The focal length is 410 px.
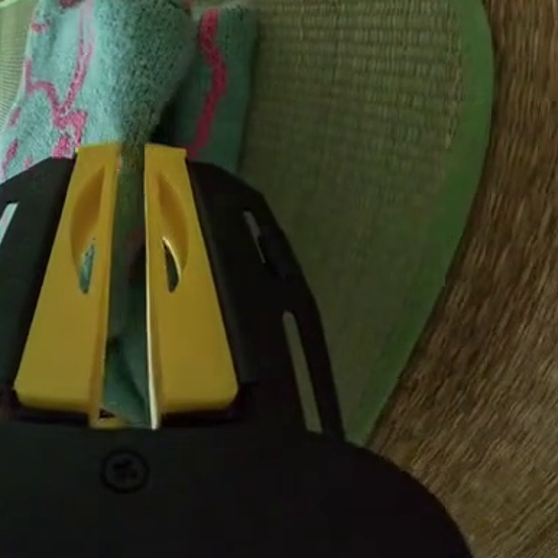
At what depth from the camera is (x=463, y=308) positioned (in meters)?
0.197

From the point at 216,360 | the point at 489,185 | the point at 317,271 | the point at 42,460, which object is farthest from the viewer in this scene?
the point at 317,271

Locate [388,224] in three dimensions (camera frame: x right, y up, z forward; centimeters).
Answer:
(5.6, 2.5, 20.9)

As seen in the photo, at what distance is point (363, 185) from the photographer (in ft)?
0.694

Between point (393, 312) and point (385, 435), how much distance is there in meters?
0.074

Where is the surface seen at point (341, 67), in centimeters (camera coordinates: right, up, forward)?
(3.9, 10.8, 20.1)

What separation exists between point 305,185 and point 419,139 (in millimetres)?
71

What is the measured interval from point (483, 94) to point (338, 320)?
0.445ft

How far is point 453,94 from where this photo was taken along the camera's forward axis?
17.3 cm

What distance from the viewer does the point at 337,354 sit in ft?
0.799

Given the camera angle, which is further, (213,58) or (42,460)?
(213,58)

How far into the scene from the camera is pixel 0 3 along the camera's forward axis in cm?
49.8

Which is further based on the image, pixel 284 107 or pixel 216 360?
pixel 284 107

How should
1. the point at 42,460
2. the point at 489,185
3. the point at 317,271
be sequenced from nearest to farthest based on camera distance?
the point at 42,460 → the point at 489,185 → the point at 317,271

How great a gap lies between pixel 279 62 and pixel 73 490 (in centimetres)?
23.4

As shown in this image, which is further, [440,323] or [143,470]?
[440,323]

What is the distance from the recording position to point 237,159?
25.3 centimetres

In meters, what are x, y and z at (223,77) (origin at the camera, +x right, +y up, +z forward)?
(-0.028, 0.115, 0.215)

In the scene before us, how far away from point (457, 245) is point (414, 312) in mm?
40

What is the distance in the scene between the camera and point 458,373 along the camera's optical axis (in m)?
0.204

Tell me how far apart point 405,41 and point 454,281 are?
11.4cm

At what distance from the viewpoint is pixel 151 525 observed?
0.160 feet

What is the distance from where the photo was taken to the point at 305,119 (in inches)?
8.73
